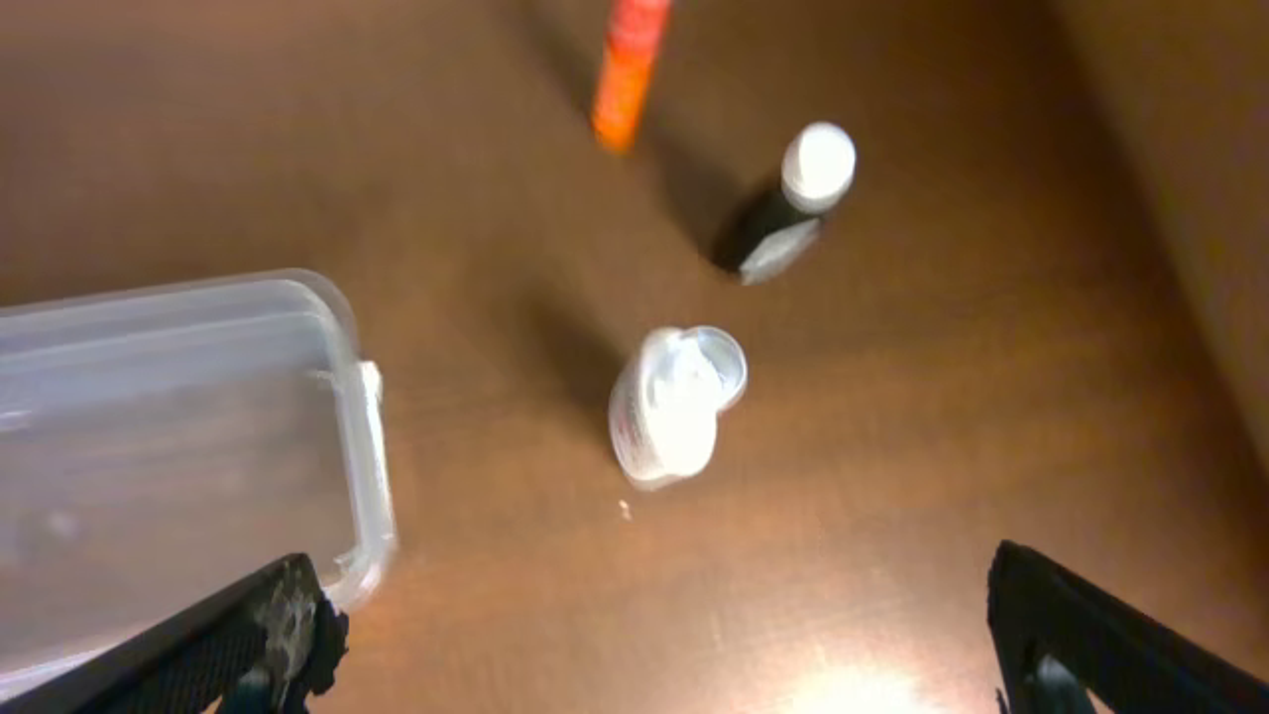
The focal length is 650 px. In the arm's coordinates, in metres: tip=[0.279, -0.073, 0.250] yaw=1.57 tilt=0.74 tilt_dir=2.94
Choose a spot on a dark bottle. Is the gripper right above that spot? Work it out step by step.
Dark bottle: pixel (774, 231)
Going straight down, the gripper lands at: (542, 558)
Offset right in the picture ≈ 0.113 m
Offset up in the picture ≈ 0.169 m
Picture right, in the arm's axes = (cos(yaw), sin(yaw)) = (cos(1.57), sin(1.57)) = (0.001, 1.000)
Picture up, in the arm's axes = (-sin(yaw), cos(yaw)) = (-1.000, 0.001)
Move = offset right * picture right + offset up * picture up = 0.113 * (0.001, 1.000) + 0.169 * (-1.000, 0.001) = (-0.169, 0.113) m
New position = tip + move = (0.279, -0.073) + (-0.169, 0.113) = (0.110, 0.040) m
Length of the move = sqrt((-0.169)^2 + 0.113^2) = 0.203 m
Lined up (within 0.02 m)? 0.203 >= 0.02, so no
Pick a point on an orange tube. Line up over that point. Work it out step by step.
Orange tube: pixel (637, 50)
Going straight down, the gripper lands at: (542, 558)
Offset right in the picture ≈ 0.034 m
Offset up in the picture ≈ 0.254 m
Picture right, in the arm's axes = (cos(yaw), sin(yaw)) = (cos(1.57), sin(1.57)) = (0.001, 1.000)
Picture up, in the arm's axes = (-sin(yaw), cos(yaw)) = (-1.000, 0.001)
Move = offset right * picture right + offset up * picture up = 0.034 * (0.001, 1.000) + 0.254 * (-1.000, 0.001) = (-0.254, 0.034) m
New position = tip + move = (0.279, -0.073) + (-0.254, 0.034) = (0.025, -0.039) m
Length of the move = sqrt((-0.254)^2 + 0.034^2) = 0.256 m
Lined up before the move (within 0.02 m)? 0.256 >= 0.02, so no
